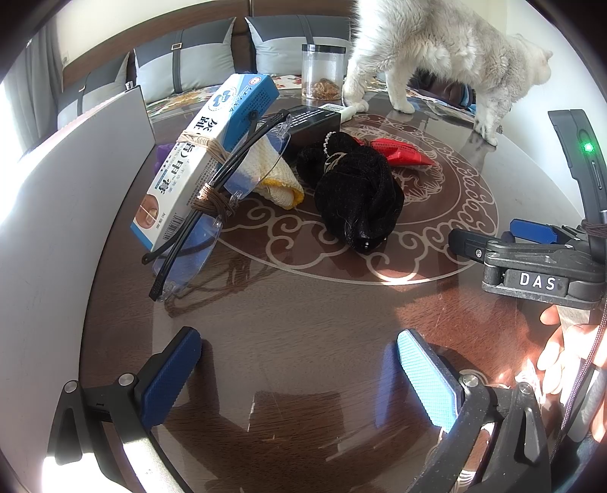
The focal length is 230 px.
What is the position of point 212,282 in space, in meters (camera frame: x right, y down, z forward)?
(-0.051, 0.012, 0.135)

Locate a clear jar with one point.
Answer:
(323,76)

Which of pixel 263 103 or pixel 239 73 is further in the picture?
pixel 239 73

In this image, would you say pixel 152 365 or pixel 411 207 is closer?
pixel 152 365

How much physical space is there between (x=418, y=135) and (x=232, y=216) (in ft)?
1.009

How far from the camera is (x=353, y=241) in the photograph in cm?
13.4

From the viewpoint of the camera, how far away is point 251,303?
12.7 centimetres

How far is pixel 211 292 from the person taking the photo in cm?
13.1

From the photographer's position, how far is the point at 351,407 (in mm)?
94

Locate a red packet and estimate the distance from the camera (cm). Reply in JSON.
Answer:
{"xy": [398, 151], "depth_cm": 19.1}

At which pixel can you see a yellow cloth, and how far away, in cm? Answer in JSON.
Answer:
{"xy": [280, 182], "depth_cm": 13.9}

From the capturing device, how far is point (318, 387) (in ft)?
0.330

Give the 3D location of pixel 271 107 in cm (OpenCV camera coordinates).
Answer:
(-4.5, -26.8, 33.7)

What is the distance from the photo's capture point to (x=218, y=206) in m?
0.116

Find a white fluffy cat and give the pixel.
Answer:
(436, 49)

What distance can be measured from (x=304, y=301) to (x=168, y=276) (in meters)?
0.081

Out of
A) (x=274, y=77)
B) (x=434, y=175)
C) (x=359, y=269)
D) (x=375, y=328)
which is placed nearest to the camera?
(x=375, y=328)

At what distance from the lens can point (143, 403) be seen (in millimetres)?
55

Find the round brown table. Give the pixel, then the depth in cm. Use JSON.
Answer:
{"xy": [303, 341], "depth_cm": 11.5}

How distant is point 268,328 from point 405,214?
0.137 metres

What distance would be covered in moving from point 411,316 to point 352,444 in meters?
0.077

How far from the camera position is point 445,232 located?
0.161 m

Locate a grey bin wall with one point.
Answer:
(76,197)
